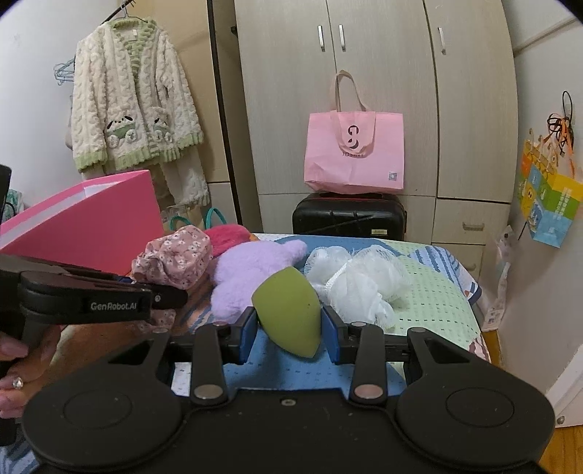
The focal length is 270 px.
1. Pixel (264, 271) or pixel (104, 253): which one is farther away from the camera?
pixel (104, 253)
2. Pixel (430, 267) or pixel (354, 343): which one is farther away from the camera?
pixel (430, 267)
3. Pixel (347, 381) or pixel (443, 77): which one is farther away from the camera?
pixel (443, 77)
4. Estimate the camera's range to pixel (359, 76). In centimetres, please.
approx. 75.4cm
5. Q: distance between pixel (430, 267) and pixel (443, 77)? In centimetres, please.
approx. 82.5cm
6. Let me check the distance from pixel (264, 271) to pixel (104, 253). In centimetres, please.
approx. 19.9cm
